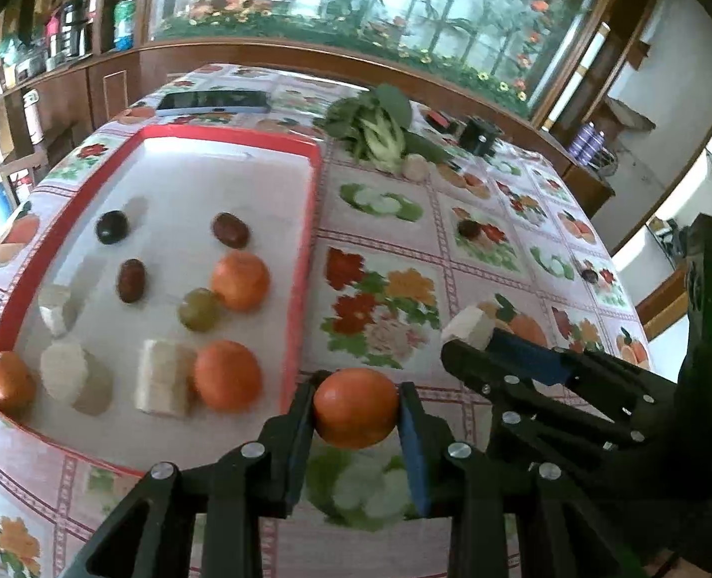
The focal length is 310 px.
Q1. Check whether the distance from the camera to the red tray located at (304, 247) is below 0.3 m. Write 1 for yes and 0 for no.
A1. 1

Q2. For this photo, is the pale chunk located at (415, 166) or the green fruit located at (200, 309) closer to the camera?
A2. the green fruit

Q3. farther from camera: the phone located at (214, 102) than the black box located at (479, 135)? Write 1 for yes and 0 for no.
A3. 0

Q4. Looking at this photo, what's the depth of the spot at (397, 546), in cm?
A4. 12.3 cm.

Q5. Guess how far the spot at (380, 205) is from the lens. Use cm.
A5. About 29.1 cm.

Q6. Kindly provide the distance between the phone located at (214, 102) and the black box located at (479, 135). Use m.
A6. 0.423 m or so.

